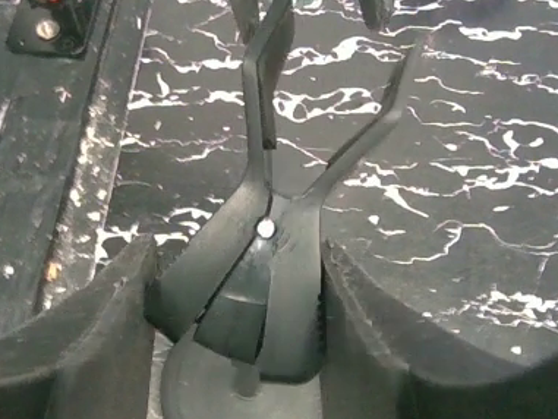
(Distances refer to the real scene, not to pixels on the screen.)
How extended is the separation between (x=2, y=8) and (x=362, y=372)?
52.3 cm

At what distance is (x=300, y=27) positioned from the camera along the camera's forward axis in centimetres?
49.5

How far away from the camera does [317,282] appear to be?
0.406 feet

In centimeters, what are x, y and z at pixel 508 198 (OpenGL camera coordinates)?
(17.0, 0.9, -43.7)

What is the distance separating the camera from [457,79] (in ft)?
1.574

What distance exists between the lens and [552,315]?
0.401 m

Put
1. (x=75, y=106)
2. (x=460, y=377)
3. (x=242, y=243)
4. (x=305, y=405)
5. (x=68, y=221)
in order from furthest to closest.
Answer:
(x=75, y=106) > (x=68, y=221) > (x=305, y=405) > (x=242, y=243) > (x=460, y=377)

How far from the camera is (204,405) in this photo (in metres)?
0.365

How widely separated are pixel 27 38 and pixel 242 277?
0.437 metres

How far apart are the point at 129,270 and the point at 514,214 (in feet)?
1.231

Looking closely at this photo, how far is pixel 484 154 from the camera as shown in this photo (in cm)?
45.1

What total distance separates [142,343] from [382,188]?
0.341 meters

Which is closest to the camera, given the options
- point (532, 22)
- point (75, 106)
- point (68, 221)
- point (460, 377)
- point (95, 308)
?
point (460, 377)

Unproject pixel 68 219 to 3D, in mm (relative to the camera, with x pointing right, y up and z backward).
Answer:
(-157, -7, -418)

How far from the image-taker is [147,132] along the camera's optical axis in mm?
444

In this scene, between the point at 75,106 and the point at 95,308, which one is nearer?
the point at 95,308

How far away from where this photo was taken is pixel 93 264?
1.327ft

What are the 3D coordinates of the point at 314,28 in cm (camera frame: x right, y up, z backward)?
(3.0, 15.8, -49.5)

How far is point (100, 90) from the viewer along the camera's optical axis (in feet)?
1.522

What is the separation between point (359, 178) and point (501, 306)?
132 millimetres

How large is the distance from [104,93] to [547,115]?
1.182ft

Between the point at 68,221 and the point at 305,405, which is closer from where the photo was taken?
the point at 305,405

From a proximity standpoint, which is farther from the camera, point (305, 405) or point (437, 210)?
point (437, 210)
